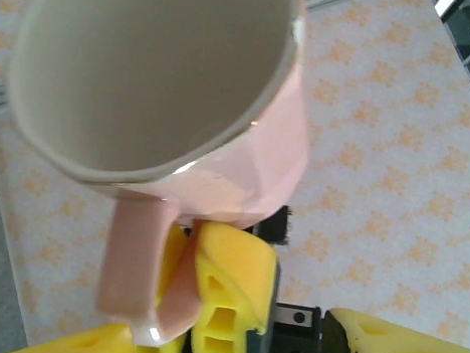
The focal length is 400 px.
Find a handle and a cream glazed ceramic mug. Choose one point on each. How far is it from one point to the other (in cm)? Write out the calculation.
Handle: pixel (132, 269), depth ≈ 10.0 cm
Cream glazed ceramic mug: pixel (154, 76), depth ≈ 13.6 cm
Offset in the image plane ≈ 5.8 cm
Depth offset = 13.6 - 10.0 = 3.6 cm
Straight-line distance = sqrt(offset in the image plane^2 + depth offset^2) = sqrt(5.8^2 + 3.6^2) = 6.8 cm
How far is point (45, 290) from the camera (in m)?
0.755
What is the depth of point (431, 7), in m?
0.818
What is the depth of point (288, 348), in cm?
17.9
